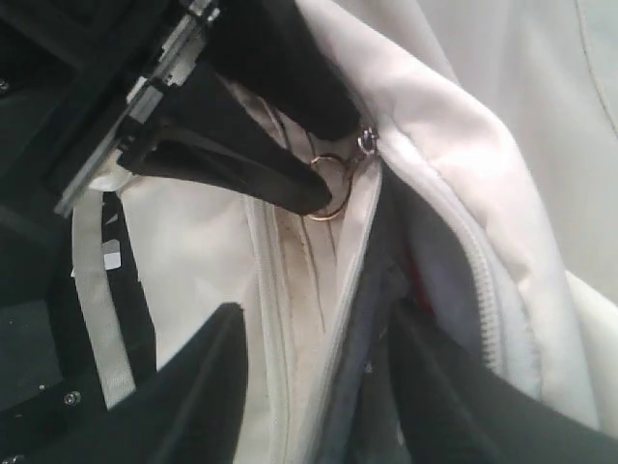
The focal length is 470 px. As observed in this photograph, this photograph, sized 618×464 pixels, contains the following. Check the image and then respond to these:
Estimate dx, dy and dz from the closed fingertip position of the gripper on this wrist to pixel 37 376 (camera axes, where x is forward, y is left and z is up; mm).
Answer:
(292, 234, -108)

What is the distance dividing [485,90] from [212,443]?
0.520ft

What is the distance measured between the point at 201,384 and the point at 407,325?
0.044 m

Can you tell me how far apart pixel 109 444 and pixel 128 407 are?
11mm

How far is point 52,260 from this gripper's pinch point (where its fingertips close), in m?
0.396

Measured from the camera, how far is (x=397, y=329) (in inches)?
4.14

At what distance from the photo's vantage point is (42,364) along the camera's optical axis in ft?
1.375

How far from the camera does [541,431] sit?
64 millimetres

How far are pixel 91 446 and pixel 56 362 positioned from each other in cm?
42.2

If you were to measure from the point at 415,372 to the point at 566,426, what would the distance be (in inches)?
1.23

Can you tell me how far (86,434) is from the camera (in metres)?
0.068

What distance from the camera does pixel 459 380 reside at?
80mm

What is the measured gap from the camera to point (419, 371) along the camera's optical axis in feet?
0.296

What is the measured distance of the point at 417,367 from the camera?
0.301ft

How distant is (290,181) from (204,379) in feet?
0.217

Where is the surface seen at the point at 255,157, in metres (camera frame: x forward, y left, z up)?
(0.129, 0.014, 0.015)

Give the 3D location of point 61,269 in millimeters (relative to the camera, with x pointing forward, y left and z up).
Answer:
(445, 229, -53)

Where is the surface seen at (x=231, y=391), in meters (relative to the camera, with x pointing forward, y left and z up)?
(0.102, 0.016, -0.038)

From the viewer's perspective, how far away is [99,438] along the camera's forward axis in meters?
0.066

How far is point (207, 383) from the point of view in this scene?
0.275 feet
